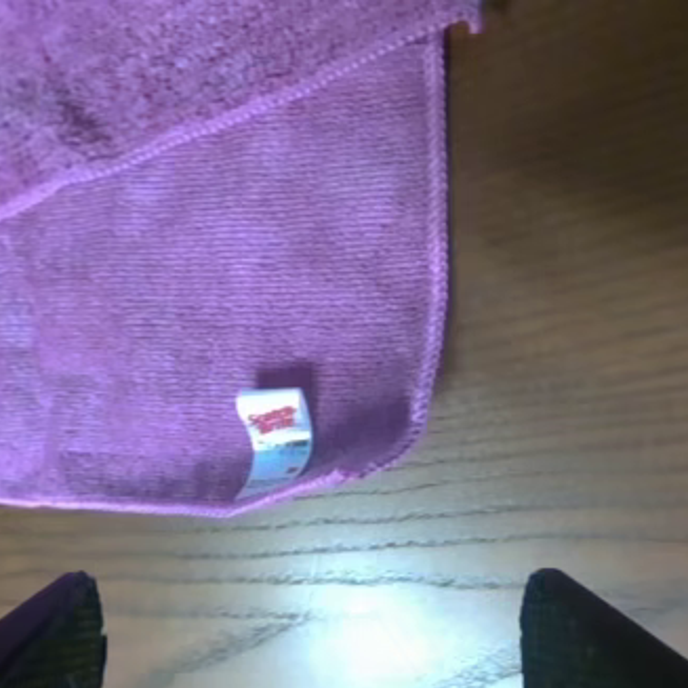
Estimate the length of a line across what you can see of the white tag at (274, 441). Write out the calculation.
Physical size ≈ 3.1 cm
Opposite edges: (273, 389), (276, 488)
Size in pixels = √((276 - 273)² + (488 - 389)²) = 99 px
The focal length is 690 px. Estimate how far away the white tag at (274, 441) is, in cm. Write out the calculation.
Depth = focal length × physical size / size in pixels = 690 × 3.1 / 99 = 21.6 cm
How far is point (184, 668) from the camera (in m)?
0.236
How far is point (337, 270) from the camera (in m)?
0.202
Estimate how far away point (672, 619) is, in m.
0.184
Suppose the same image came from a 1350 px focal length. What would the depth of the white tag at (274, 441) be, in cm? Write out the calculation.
Depth = focal length × physical size / size in pixels = 1350 × 3.1 / 99 = 42.3 cm
